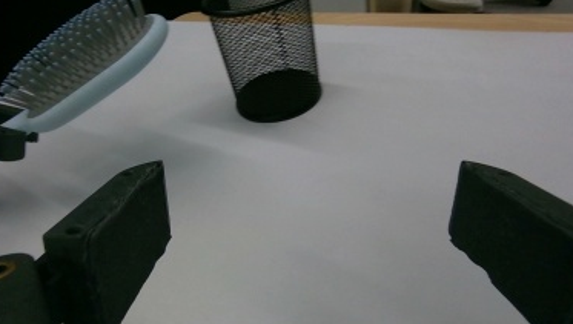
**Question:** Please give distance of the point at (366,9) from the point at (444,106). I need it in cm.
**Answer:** 130.5 centimeters

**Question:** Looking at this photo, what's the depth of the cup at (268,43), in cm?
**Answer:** 24.5 centimeters

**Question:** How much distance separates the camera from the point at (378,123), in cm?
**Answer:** 26.3 centimeters

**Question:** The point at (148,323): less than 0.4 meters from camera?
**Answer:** Yes

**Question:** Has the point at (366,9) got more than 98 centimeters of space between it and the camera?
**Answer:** Yes

